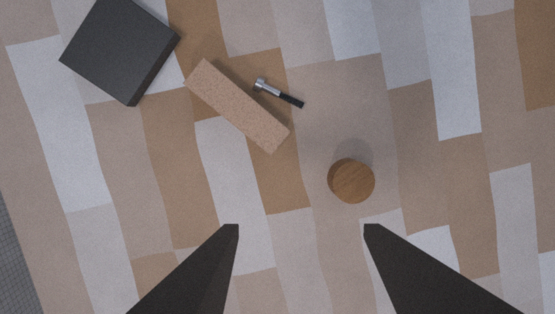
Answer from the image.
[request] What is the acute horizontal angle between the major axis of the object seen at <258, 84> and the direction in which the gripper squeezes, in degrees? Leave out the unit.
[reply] 26
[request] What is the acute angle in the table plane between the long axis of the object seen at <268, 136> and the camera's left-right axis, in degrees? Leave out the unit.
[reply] 40
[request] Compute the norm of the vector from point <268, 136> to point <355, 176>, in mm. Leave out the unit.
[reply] 97
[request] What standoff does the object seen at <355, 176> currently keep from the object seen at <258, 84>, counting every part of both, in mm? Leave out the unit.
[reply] 66
